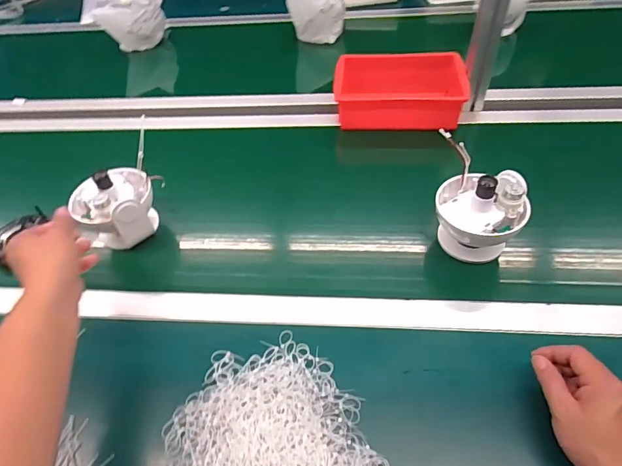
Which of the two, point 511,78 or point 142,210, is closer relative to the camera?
point 142,210

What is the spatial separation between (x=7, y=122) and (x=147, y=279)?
568 millimetres

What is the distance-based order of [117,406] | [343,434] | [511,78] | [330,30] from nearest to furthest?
[343,434] < [117,406] < [330,30] < [511,78]

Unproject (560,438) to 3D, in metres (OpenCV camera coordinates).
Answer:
(0.238, 0.196, 0.394)

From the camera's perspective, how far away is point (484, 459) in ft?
1.340

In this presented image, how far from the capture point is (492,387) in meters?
0.447

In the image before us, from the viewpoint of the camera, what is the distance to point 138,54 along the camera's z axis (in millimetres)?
1129

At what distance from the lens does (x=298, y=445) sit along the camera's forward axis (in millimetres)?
412

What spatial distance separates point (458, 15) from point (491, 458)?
1.091m

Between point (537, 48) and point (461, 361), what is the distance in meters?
1.337

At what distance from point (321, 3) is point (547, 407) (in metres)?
0.934

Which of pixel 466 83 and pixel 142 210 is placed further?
pixel 466 83

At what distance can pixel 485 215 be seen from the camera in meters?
0.540

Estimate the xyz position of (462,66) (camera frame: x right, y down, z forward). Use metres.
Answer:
(0.279, -0.307, 0.765)

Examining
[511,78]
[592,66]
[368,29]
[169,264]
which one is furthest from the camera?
[511,78]

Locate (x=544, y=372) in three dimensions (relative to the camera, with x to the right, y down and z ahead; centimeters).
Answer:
(24.0, 14.3, 42.6)

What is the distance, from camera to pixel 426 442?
16.95 inches

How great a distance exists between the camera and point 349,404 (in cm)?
46.0

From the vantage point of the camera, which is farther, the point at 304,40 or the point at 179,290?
the point at 304,40

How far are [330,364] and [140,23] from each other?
3.231 feet

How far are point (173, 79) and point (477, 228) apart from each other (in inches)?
40.67

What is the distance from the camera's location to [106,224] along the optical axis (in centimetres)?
58.8

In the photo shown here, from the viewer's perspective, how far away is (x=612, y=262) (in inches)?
22.11
